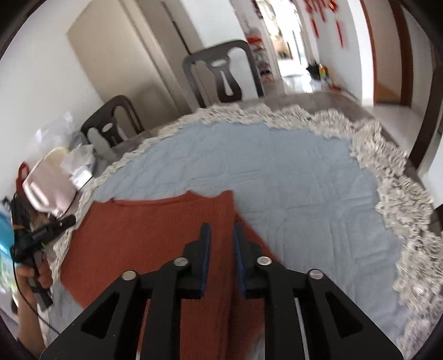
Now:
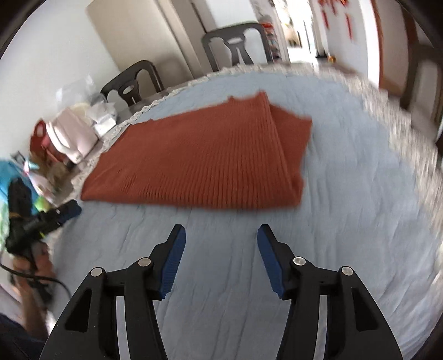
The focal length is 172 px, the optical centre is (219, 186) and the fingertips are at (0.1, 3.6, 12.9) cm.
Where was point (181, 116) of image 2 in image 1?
[137, 204]
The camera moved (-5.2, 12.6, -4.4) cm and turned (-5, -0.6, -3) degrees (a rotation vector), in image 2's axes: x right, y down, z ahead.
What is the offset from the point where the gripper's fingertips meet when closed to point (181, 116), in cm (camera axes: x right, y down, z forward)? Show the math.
In image 1: (137, 204)
Lens distortion: too large to triangulate
Estimated depth ~ 27.6 cm
Right of the camera ~ -6.6 cm
Down from the camera ~ -12.3 cm
From the fingertips = (right, down, depth) - fingertips = (-6.6, -12.3, 27.6) - (0.1, 3.6, 12.9) = (-6.7, -15.9, 14.7) cm
Is that point where the fingertips would close? no
